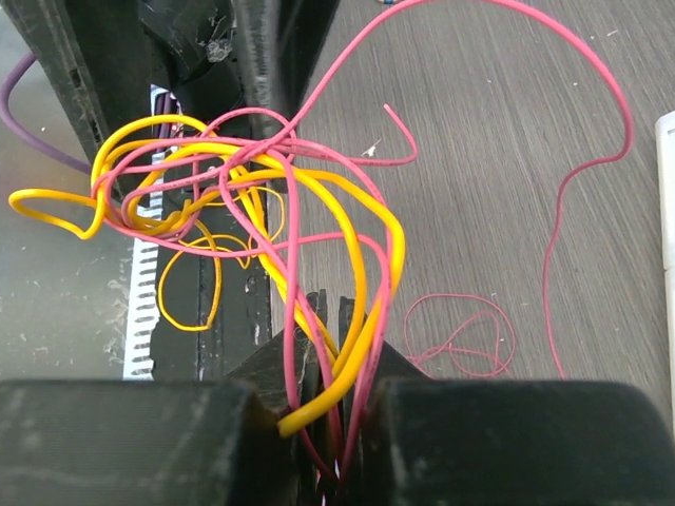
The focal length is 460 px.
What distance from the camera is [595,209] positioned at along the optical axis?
0.351m

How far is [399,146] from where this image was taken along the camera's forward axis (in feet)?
1.343

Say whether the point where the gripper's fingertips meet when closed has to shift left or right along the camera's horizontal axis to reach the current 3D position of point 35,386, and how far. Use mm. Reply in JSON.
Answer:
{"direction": "left", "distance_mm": 21}

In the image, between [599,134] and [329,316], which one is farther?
[599,134]

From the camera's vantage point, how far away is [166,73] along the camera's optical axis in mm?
369

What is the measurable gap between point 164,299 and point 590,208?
0.357 m

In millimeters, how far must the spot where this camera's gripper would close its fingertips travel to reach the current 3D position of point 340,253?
231

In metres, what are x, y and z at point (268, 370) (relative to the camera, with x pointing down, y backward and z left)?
(0.022, -0.085, 0.013)

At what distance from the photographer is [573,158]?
14.60 inches

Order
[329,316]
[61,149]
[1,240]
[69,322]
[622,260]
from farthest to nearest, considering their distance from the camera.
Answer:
[61,149], [1,240], [69,322], [622,260], [329,316]

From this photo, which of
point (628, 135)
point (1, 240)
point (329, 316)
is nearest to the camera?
point (329, 316)

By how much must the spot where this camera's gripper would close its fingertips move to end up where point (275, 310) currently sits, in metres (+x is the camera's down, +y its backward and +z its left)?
(0.029, -0.222, 0.048)

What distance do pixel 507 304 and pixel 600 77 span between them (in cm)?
22.6

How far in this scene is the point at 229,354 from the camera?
364 millimetres

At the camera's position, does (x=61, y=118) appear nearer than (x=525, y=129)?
No

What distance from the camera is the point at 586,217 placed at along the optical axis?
350 millimetres

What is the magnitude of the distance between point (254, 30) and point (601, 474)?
114 mm

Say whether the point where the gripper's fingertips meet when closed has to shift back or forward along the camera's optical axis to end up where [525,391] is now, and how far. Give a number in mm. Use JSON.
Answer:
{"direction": "back", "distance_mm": 116}

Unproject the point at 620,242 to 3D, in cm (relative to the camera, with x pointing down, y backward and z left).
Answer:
(-0.7, -33.7, -21.2)

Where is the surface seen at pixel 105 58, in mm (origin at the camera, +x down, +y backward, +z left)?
(-55, -129, 66)

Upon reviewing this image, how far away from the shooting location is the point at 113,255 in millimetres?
422

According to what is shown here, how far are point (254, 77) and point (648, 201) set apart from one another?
1.132 ft

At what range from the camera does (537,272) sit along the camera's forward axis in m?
0.341

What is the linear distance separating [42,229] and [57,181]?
5.5cm

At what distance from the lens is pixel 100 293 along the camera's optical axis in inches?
16.07

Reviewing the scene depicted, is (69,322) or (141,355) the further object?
(69,322)

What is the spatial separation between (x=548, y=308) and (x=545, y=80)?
0.693 feet
